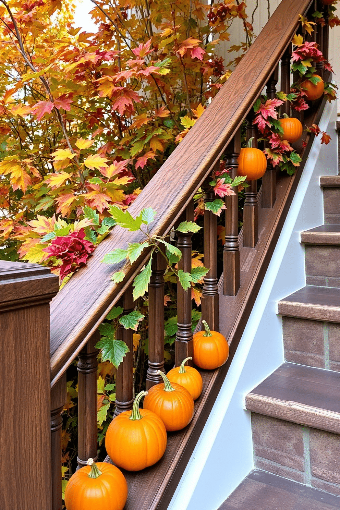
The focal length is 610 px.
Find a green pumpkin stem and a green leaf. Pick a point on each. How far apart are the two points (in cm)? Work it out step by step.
Green pumpkin stem: pixel (136, 406), depth ≈ 135.7 cm
Green leaf: pixel (142, 281), depth ≈ 136.2 cm
Difference across the image ≈ 27.6 cm
Depth difference = 136.2 - 135.7 = 0.5 cm
Distance = √(difference across the image² + depth difference²) = √(27.6² + 0.5²) = 27.6 cm
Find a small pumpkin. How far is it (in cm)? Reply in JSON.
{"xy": [135, 438], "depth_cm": 134.1}
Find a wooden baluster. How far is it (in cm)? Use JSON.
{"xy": [184, 295], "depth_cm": 165.6}
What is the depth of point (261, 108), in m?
1.92
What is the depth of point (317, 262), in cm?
220.6
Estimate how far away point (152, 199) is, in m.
1.51
